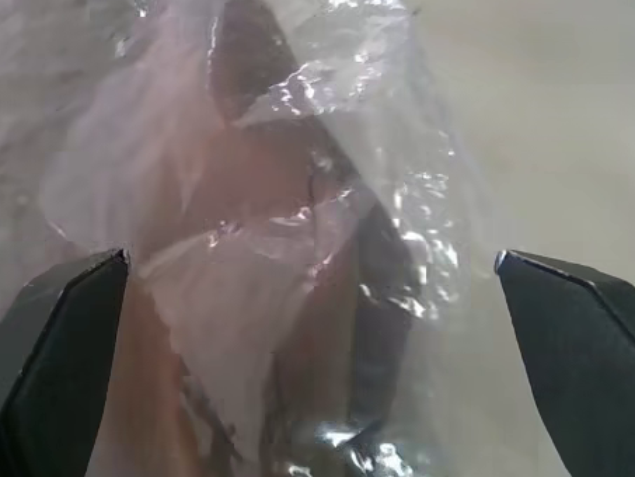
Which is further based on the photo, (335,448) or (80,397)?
(335,448)

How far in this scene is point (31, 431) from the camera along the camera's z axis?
0.202 ft

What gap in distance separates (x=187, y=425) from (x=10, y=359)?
0.05m

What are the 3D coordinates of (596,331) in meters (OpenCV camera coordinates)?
(0.039, 0.013, 0.081)

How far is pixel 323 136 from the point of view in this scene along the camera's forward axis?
13.4 cm

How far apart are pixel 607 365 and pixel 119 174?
0.10 metres

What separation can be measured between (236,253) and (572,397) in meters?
0.07

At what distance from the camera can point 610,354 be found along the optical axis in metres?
0.08

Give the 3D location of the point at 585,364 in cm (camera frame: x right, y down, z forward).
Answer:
(3.8, 1.8, 8.2)

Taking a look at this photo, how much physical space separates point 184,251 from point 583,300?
7.5 centimetres

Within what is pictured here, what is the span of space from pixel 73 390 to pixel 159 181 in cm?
5.6

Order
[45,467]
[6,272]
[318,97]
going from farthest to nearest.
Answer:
1. [318,97]
2. [6,272]
3. [45,467]

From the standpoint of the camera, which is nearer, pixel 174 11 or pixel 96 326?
pixel 96 326

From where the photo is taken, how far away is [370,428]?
4.50 inches

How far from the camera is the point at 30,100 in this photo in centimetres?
11.4

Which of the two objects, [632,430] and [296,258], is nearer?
[632,430]

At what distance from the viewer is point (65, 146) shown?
4.52 inches

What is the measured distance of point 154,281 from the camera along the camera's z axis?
109 mm

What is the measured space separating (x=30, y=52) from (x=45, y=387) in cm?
8.6

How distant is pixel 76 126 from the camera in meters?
0.12

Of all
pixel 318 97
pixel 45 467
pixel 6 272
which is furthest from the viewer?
pixel 318 97

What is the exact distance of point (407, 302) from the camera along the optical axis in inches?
4.94

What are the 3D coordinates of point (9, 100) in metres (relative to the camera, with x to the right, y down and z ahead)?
(-0.064, -0.029, 0.110)
